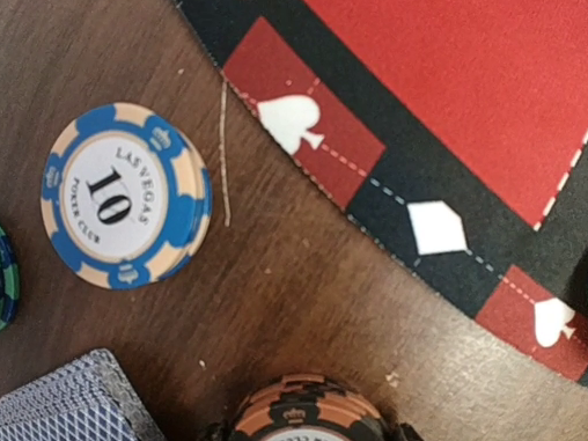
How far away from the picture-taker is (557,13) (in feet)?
0.256

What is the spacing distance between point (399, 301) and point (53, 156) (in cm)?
8.8

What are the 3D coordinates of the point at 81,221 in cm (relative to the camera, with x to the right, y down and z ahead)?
(-4.7, 0.0, 7.8)

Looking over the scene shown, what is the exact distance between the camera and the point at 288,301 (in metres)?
0.092

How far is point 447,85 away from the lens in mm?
83

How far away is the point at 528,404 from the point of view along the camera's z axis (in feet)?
0.290

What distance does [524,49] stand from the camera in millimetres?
80

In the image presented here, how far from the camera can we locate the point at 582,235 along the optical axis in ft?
0.269

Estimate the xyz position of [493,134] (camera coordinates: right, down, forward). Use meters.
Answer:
(0.047, -0.021, 0.083)

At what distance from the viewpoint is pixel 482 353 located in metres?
0.089

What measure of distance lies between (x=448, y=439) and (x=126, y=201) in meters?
0.103

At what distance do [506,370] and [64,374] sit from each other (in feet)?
0.406

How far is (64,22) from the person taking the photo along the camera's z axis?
0.302 ft

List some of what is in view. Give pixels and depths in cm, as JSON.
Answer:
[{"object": "grey-blue-backed card deck", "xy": [75, 440], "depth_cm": 8.4}]
